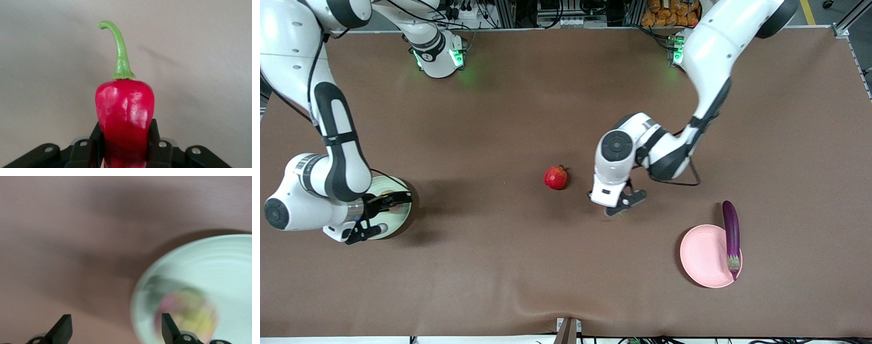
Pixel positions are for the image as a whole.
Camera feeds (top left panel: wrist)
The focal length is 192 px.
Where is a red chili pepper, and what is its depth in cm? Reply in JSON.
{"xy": [125, 114], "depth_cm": 11.8}
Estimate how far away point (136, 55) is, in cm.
24.7
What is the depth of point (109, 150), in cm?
12.5
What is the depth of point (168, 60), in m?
0.245
